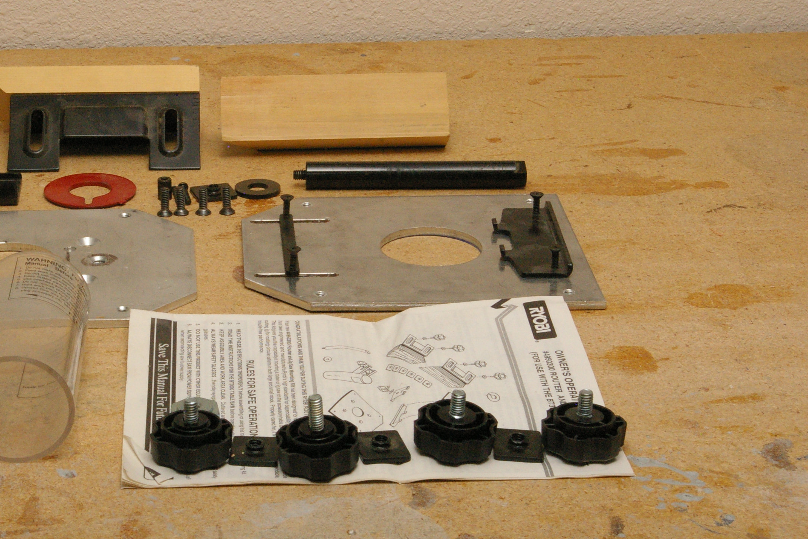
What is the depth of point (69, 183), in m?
1.49
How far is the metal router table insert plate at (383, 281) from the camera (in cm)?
138.3
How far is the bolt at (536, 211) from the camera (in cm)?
139.7
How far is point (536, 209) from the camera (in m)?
1.39
